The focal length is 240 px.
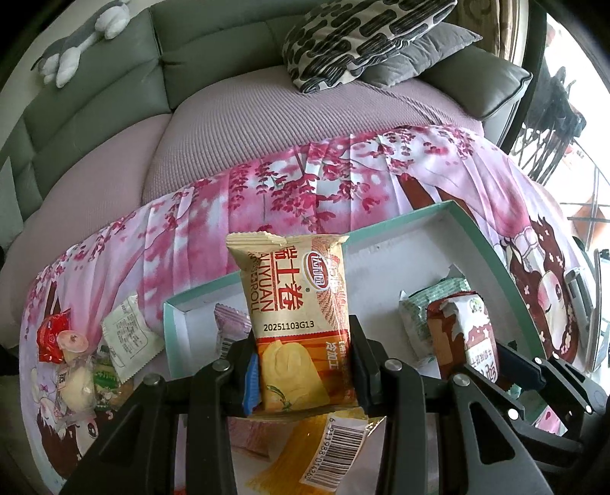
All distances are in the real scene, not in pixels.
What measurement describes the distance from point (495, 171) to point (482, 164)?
25 millimetres

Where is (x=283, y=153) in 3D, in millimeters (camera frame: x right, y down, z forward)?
(-29, -152, 301)

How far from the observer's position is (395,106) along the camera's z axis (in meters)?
0.356

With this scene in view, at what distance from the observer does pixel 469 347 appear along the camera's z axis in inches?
4.10

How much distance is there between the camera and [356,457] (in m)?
0.095

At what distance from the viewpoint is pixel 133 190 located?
1.216 ft

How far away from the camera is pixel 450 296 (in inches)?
4.85

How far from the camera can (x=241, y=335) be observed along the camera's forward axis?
0.487 ft

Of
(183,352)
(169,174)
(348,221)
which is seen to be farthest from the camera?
(169,174)

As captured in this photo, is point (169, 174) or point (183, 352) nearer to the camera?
point (183, 352)

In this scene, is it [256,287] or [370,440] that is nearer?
[256,287]

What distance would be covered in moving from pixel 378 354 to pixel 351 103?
427mm

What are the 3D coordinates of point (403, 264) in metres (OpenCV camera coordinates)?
(0.091, 0.002, 0.201)

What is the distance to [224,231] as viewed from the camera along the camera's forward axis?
238 mm

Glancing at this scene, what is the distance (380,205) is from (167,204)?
0.912 feet

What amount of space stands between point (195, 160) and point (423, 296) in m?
0.373

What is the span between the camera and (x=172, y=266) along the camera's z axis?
0.741 feet
